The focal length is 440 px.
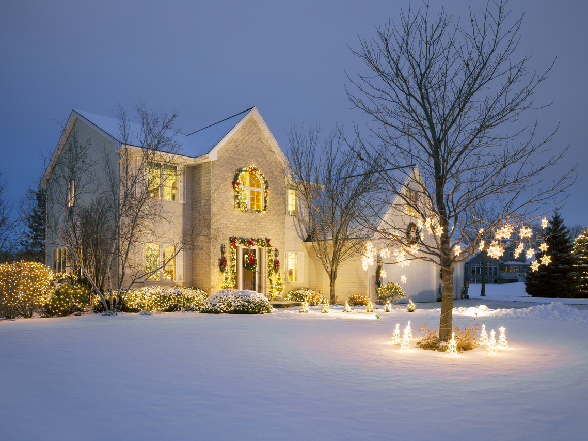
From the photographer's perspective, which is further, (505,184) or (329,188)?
(329,188)

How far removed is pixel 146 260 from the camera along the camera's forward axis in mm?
16944

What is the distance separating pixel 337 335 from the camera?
10666mm

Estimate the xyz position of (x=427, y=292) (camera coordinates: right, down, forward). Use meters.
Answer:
(7.40, 4.00, 24.43)

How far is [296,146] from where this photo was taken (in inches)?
820

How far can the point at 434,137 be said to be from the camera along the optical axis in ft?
29.0

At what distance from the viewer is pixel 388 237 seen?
9.09 meters

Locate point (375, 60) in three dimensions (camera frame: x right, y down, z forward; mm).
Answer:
(1693, -3320, 9113)

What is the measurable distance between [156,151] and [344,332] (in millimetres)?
9444

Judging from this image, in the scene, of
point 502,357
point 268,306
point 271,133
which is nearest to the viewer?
point 502,357

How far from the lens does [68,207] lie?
15362 millimetres

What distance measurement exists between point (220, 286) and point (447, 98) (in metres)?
12.2

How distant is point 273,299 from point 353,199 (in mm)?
5856

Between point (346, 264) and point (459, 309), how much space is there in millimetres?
5801

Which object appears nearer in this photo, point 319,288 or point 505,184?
point 505,184

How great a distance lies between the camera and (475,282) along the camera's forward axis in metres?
64.4

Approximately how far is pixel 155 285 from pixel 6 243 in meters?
10.4

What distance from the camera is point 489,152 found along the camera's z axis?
8.95 m

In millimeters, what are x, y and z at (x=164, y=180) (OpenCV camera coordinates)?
(-4997, -1548, 16846)

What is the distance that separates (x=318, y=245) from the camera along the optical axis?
19879mm

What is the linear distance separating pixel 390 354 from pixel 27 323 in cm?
988

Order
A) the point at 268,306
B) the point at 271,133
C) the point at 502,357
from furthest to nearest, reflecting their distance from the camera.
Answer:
the point at 271,133
the point at 268,306
the point at 502,357

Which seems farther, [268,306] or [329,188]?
[329,188]
